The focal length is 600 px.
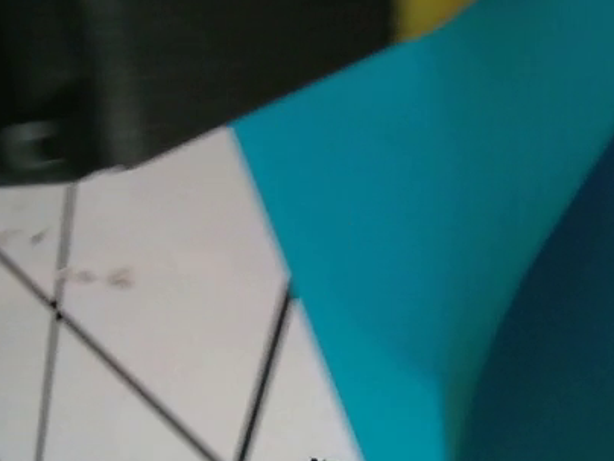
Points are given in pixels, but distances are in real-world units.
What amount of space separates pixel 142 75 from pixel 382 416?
0.09 meters

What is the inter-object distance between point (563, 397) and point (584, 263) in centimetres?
2.3

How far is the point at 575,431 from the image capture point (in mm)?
100

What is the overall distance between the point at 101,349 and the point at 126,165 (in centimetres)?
14.4

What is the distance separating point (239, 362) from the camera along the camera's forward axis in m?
0.15

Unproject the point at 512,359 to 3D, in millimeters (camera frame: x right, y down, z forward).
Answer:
(37, 23, 107)

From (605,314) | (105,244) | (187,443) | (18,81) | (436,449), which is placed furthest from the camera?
(105,244)

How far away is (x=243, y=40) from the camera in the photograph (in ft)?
0.21

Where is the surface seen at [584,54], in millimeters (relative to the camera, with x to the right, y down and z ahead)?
(43, -27, 96)

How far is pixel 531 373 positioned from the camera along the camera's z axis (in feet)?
0.34

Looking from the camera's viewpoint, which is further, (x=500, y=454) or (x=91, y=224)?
(x=91, y=224)

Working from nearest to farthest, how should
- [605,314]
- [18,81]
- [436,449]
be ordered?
[18,81] → [605,314] → [436,449]

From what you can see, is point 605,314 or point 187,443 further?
point 187,443

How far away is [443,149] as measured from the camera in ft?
0.37

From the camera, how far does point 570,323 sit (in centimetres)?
10.0

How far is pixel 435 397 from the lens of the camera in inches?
4.61

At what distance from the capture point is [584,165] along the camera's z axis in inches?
3.83

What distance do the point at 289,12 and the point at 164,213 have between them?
114 mm

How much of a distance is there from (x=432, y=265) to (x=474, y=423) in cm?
3.1

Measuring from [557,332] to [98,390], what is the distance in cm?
15.5

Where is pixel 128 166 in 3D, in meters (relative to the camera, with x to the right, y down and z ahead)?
(-0.020, -0.007, 0.069)

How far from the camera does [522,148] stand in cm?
10.3

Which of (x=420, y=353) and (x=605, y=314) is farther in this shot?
(x=420, y=353)
